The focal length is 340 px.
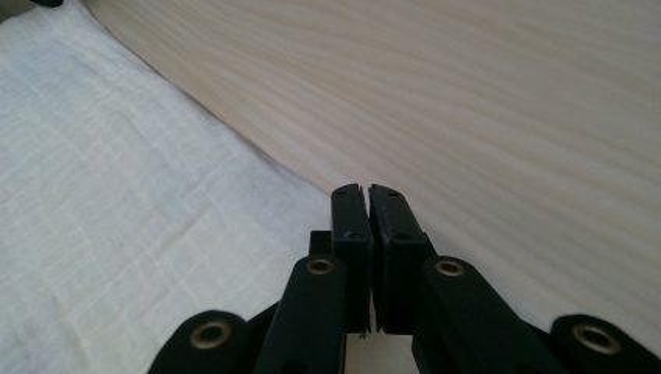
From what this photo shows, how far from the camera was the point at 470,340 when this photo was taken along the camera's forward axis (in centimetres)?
5.0

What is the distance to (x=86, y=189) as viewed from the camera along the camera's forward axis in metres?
0.16

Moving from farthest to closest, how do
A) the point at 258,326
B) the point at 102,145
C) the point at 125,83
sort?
the point at 125,83 → the point at 102,145 → the point at 258,326

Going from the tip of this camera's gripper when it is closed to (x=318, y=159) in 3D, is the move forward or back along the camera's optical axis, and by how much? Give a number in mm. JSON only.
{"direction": "forward", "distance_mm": 46}

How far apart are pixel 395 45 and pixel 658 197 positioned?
0.14 m

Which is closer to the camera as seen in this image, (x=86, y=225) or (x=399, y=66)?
(x=86, y=225)

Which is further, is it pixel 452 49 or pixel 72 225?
pixel 452 49

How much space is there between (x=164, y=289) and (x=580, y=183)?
0.17m

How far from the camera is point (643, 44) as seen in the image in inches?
7.01

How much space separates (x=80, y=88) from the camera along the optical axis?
0.654 ft

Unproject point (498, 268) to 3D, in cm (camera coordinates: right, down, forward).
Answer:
(6.2, 3.0, 12.5)

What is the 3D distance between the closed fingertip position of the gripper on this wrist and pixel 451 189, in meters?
0.05

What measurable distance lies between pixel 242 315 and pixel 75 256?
8.0 centimetres

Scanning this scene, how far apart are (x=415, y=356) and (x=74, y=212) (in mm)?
160

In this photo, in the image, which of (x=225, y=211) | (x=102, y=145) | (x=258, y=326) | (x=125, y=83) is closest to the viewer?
(x=258, y=326)

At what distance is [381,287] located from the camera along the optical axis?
0.08 metres

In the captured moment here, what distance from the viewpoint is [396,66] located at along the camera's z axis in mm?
186

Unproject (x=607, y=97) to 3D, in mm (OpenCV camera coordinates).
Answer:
(134, -43, 162)

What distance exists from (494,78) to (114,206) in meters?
0.20

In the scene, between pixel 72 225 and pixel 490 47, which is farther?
pixel 490 47

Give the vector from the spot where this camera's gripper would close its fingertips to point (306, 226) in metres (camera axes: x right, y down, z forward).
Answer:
(-0.019, 0.010, 0.029)

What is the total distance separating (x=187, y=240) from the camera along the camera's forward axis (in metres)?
0.14

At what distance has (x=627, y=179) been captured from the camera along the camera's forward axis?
0.456 feet

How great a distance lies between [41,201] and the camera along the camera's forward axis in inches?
6.24

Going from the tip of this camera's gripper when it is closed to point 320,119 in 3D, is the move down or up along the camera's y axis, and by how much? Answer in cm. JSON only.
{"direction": "up", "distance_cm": 4.1}

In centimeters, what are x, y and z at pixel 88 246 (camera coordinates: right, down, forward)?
(-10.4, 2.6, 14.4)

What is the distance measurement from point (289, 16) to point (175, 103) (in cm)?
9.3
